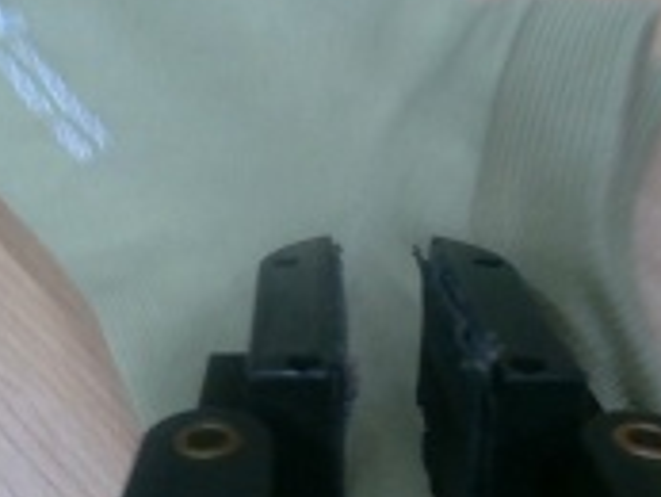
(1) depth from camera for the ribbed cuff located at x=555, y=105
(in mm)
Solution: The camera is 100 mm from the ribbed cuff located at x=555, y=105.
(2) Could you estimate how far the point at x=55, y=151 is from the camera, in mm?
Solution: I'd estimate 129 mm.
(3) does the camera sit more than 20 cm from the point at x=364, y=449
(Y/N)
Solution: N
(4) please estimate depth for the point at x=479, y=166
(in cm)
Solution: Estimated at 10.5 cm.
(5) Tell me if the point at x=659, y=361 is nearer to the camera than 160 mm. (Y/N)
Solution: Y
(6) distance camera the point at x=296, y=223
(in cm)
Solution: The point at x=296, y=223 sits about 11.1 cm away.
